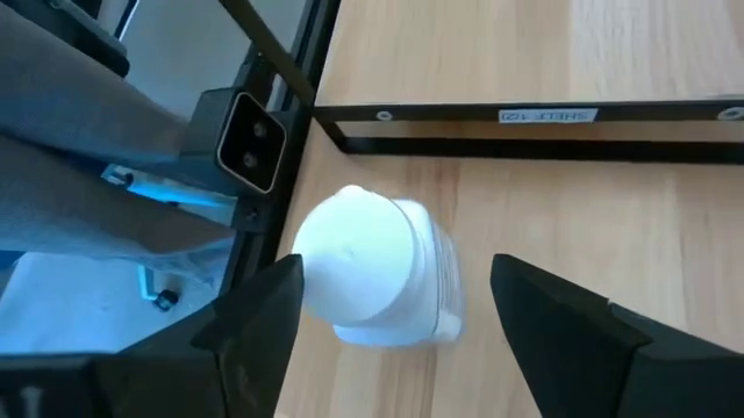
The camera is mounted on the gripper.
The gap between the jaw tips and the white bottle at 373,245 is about 14 mm.
